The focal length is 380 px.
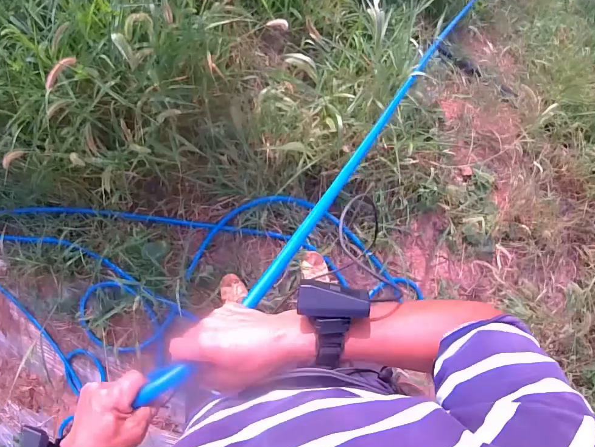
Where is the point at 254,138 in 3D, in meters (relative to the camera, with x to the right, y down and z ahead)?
(-0.147, -0.288, 1.256)

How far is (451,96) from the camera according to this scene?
168.4 cm

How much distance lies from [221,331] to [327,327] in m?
0.107

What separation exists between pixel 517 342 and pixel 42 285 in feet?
5.257

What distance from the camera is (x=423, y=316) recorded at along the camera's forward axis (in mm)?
368

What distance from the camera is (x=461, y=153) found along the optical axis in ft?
5.189

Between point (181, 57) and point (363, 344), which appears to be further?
point (181, 57)

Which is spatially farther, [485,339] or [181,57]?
[181,57]

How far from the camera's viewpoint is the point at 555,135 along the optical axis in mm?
1585

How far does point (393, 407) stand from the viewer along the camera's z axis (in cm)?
30.6

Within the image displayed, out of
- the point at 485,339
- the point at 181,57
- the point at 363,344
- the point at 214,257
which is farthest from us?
the point at 214,257

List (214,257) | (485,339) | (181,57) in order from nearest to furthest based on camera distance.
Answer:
(485,339), (181,57), (214,257)

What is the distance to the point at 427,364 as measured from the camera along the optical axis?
35.2 centimetres

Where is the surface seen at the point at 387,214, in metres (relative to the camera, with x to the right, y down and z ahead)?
(0.343, -0.027, 1.405)

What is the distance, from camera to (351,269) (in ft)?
4.585

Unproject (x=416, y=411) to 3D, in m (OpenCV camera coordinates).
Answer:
(0.093, 0.152, 0.262)

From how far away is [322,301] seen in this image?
0.354 m

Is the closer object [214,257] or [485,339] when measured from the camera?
[485,339]

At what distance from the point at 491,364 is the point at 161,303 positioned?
1.180 meters

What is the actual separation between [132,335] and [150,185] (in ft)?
1.824

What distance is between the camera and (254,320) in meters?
0.386

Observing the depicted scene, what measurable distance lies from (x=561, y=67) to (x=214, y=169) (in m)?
1.896

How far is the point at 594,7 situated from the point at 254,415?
3.426 m
